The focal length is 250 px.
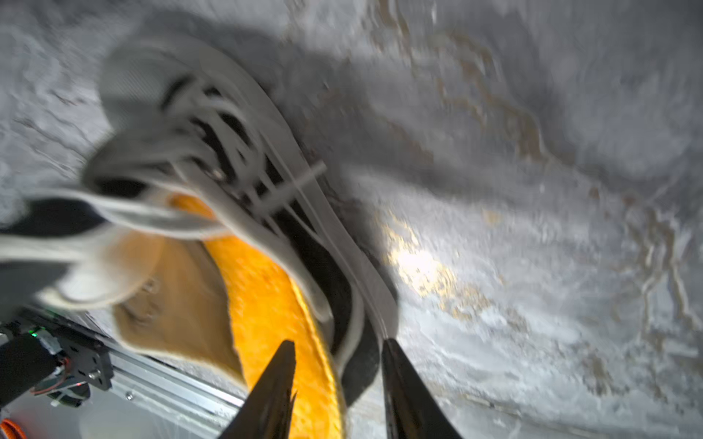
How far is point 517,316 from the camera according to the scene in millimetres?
158

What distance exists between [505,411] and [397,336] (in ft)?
0.304

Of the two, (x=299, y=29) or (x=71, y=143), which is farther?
(x=71, y=143)

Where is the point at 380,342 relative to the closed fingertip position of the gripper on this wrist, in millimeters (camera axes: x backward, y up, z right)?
(-67, -28, 26)

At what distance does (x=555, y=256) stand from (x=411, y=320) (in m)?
0.095

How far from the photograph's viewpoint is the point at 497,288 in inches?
6.15

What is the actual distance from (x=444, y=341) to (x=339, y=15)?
206 mm

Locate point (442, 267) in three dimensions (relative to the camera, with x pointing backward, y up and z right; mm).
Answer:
(-162, -33, 67)

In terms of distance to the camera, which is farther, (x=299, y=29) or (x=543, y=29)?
(x=299, y=29)

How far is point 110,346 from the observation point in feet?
0.991

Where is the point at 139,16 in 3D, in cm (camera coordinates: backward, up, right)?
(-16.5, 12.5, -13.5)

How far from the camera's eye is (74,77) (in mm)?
193

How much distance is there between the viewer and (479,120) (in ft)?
0.437

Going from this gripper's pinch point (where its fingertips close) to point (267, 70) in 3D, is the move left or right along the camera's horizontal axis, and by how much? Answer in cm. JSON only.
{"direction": "left", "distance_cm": 4.7}

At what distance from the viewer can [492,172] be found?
139 millimetres

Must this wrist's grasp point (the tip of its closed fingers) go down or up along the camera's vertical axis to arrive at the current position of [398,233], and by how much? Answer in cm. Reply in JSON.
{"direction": "up", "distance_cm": 3.9}

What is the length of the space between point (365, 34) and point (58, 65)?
0.802ft

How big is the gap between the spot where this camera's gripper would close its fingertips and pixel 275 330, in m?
0.047

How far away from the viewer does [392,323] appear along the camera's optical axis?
0.581 feet

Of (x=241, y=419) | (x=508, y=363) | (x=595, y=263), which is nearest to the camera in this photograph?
(x=241, y=419)

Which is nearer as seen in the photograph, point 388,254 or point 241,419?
point 241,419

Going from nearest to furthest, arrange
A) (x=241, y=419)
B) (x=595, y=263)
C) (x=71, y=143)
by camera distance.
(x=241, y=419)
(x=595, y=263)
(x=71, y=143)

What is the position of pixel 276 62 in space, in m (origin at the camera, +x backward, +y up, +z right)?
(-0.151, 0.087, -0.040)

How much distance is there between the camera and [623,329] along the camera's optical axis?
0.145 m

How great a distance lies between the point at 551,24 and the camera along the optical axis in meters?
0.115

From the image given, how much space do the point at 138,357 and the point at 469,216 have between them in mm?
384

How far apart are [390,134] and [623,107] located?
4.30 inches
